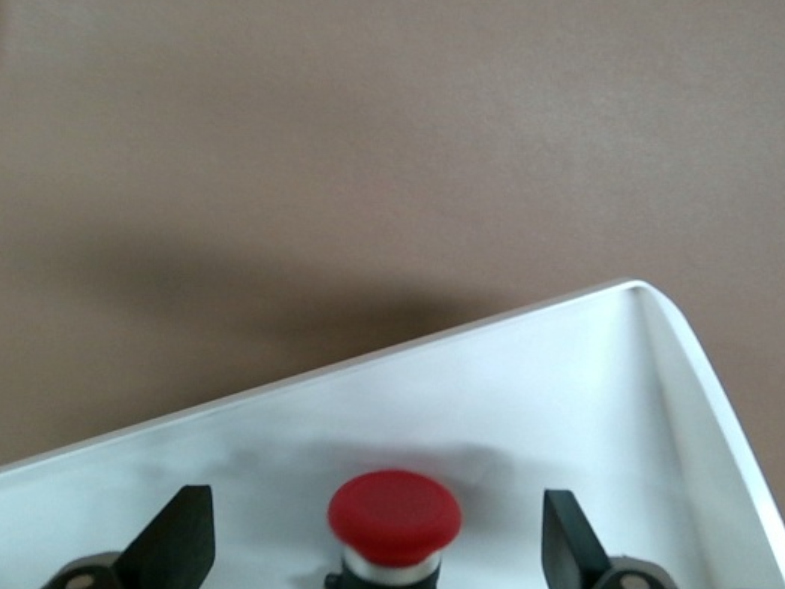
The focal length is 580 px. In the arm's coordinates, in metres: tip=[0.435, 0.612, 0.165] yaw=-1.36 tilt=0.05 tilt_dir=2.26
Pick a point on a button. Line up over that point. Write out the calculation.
Button: at (392, 522)
Spot straight below the gripper: (389, 478)
Gap right in the picture ≈ 0.001 m
Gap up in the picture ≈ -0.007 m
Picture right, in the arm's axes = (cos(yaw), sin(yaw)) = (cos(-1.36), sin(-1.36)) = (0.209, -0.978)
Picture up, in the arm's axes = (-sin(yaw), cos(yaw)) = (0.978, 0.209)
Move = gap right × picture right + gap up × picture up = 0.001 × (0.209, -0.978) + (-0.007) × (0.978, 0.209) = (-0.007, -0.002) m
New position = tip + move = (0.435, 0.612) + (-0.007, -0.002) = (0.428, 0.610) m
Length of the move = √((-0.007)² + (-0.002)²) = 0.007 m
Already lined up (within 0.02 m)? 0.007 < 0.02, so yes
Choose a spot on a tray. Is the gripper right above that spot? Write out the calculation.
Tray: at (658, 413)
Spot straight below the gripper: (389, 478)
Gap right in the picture ≈ 0.087 m
Gap up in the picture ≈ 0.017 m
Picture right, in the arm's axes = (cos(yaw), sin(yaw)) = (cos(-1.36), sin(-1.36)) = (0.209, -0.978)
Picture up, in the arm's axes = (-sin(yaw), cos(yaw)) = (0.978, 0.209)
Move = gap right × picture right + gap up × picture up = 0.087 × (0.209, -0.978) + 0.017 × (0.978, 0.209) = (0.035, -0.082) m
New position = tip + move = (0.435, 0.612) + (0.035, -0.082) = (0.470, 0.530) m
Length of the move = √(0.035² + (-0.082)²) = 0.089 m
Lined up (within 0.02 m)? 0.089 ≥ 0.02, so no
